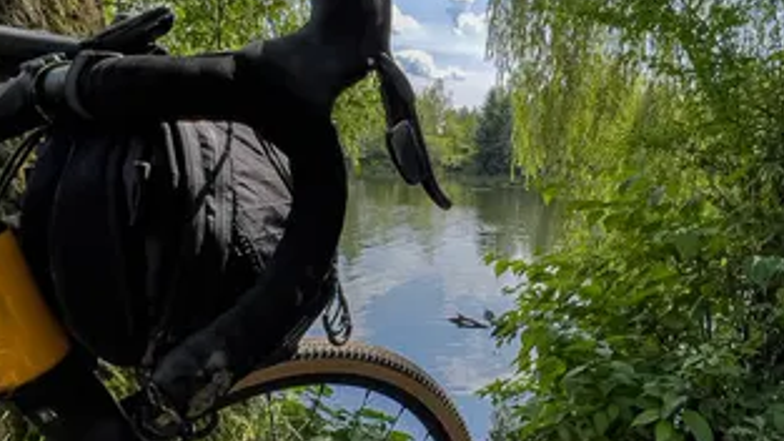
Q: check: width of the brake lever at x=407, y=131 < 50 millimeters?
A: Yes
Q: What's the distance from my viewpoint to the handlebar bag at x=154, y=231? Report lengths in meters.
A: 0.550 meters
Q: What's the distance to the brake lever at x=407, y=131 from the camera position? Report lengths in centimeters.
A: 52.2 centimeters
